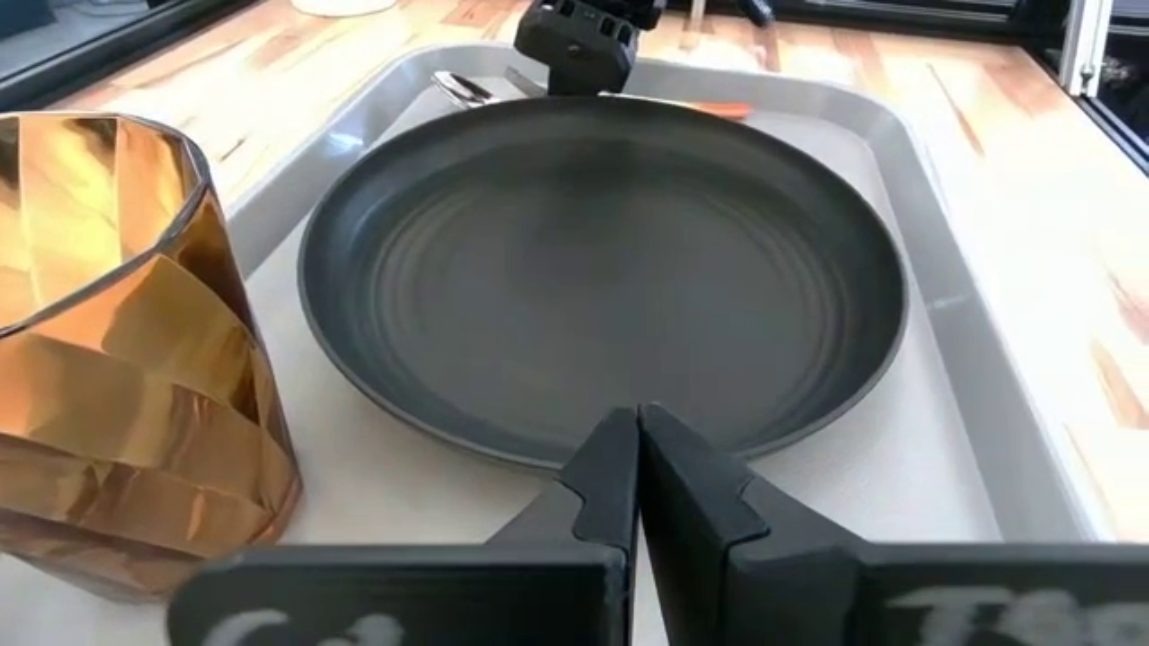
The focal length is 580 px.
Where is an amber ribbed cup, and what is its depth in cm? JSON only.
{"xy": [149, 469], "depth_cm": 13.2}
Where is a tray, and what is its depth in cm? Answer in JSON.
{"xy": [930, 467], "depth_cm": 21.4}
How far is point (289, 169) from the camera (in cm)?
30.1
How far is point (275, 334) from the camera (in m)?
0.25
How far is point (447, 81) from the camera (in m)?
0.42
